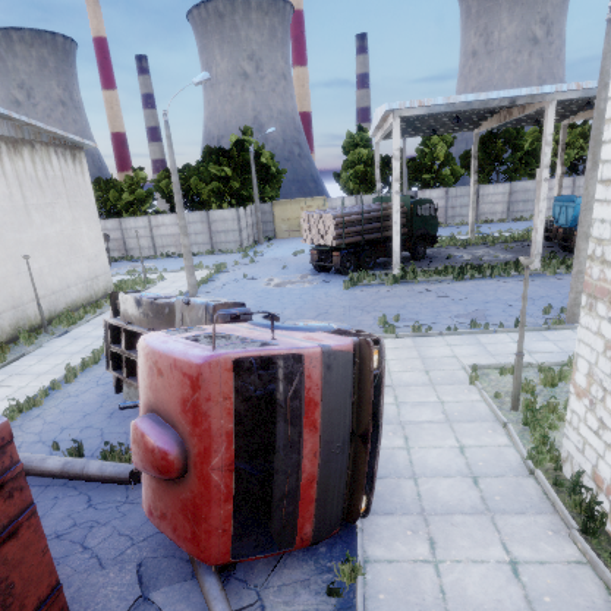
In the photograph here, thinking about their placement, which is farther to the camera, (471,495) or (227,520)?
(471,495)

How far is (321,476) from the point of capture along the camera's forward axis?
612 centimetres

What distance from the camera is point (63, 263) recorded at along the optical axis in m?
23.1

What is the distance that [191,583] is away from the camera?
235 inches

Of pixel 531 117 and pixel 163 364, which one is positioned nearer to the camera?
pixel 163 364

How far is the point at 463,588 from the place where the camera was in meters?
5.67

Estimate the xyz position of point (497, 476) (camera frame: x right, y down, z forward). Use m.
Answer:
(3.33, 3.00, 7.93)

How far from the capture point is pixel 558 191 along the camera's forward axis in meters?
36.0

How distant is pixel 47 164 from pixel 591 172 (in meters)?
22.3

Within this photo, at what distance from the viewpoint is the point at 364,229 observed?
1073 inches

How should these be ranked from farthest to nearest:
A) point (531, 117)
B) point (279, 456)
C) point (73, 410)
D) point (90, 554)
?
1. point (531, 117)
2. point (73, 410)
3. point (90, 554)
4. point (279, 456)

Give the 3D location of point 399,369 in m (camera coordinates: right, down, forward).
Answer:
(2.61, 1.86, 13.03)

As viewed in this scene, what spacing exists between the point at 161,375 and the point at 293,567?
128 inches

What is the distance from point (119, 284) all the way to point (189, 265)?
7338 mm

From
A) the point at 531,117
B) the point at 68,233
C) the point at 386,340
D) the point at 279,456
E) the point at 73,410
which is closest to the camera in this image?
the point at 279,456

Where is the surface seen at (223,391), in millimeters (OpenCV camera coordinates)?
(-971, 1038, 5420)

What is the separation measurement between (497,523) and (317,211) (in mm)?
23238

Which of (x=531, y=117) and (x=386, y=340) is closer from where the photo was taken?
(x=386, y=340)

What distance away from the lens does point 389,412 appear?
1057 cm

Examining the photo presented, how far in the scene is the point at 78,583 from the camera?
238 inches

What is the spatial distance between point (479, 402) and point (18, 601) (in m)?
9.50

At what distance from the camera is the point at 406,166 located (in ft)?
168

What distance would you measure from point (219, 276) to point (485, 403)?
23036 millimetres
